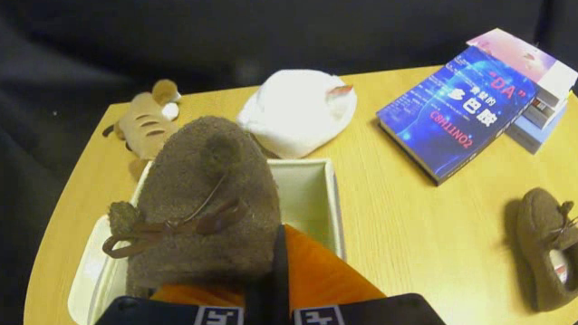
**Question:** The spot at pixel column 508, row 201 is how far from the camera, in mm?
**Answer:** 368 mm

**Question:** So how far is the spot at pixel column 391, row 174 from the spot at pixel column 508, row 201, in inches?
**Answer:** 8.1 in

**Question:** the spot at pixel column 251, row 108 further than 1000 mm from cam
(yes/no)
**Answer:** no

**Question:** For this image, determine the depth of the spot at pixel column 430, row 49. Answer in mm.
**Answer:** 653 mm

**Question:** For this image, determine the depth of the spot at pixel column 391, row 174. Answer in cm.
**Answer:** 44.6 cm

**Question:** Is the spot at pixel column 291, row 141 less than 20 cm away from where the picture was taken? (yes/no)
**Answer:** no

